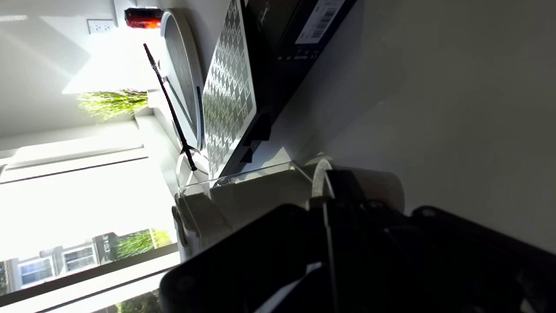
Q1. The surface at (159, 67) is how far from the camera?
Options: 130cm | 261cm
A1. 130cm

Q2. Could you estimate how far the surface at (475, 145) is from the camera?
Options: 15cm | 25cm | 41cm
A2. 25cm

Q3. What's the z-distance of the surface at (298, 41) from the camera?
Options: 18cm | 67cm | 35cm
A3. 35cm

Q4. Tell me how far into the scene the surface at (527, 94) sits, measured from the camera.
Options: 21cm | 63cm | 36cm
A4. 21cm

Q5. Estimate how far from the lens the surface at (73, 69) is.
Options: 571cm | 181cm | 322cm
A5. 181cm

